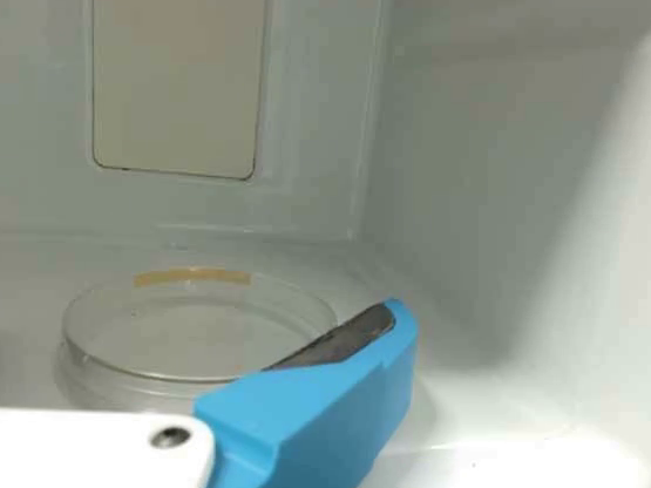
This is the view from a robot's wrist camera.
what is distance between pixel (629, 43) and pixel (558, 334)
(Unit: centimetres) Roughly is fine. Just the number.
9

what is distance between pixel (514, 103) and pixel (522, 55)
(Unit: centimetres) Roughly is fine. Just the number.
2

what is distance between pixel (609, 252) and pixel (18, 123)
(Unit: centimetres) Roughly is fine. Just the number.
31

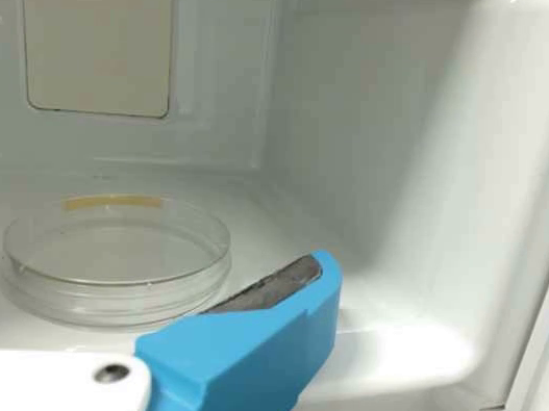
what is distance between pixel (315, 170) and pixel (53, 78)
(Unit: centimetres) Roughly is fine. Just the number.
20

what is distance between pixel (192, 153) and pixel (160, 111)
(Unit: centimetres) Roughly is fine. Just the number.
4

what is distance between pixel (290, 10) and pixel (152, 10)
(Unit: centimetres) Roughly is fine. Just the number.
10

